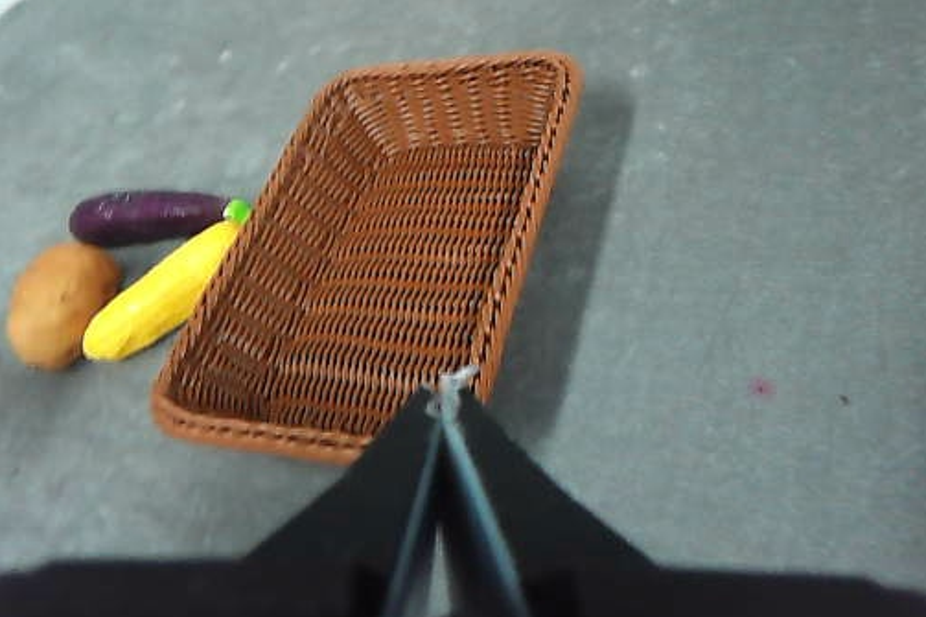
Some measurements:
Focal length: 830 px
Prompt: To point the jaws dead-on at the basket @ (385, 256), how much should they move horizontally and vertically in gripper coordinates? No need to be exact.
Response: 42 mm to the left, 128 mm down

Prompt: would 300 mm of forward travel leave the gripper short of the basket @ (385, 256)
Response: yep

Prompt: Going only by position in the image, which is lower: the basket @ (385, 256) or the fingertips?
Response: the fingertips

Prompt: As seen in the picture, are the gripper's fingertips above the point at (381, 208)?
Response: nope

